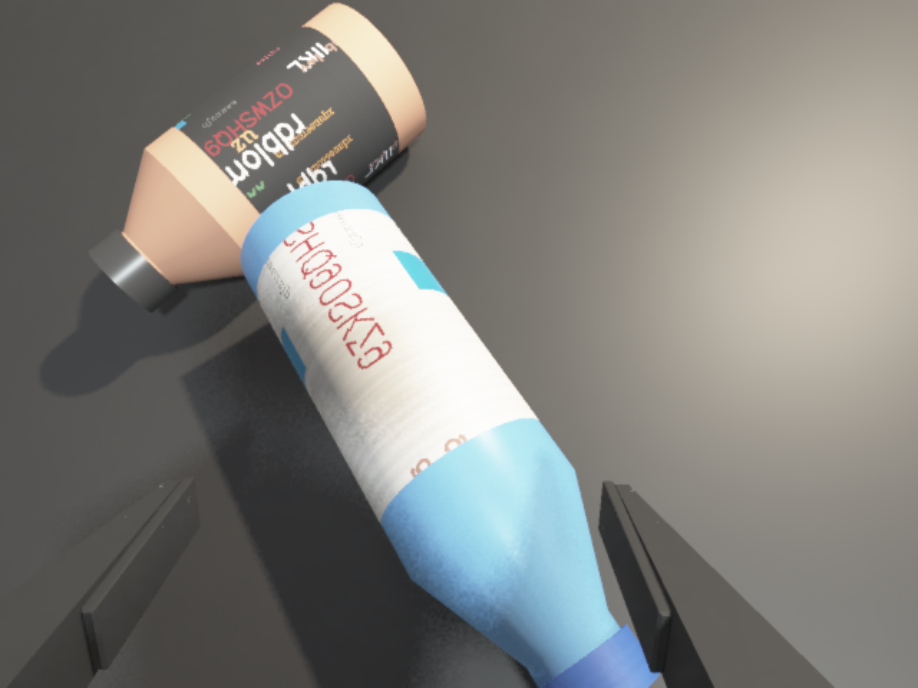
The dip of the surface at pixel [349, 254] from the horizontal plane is 14°.
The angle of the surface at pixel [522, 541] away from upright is 65°.
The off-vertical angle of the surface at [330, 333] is 67°.
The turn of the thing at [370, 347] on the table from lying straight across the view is 58°.
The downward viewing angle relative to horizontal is 64°.
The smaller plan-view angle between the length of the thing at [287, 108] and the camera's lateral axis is 45°.
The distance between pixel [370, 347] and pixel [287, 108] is 4 in.
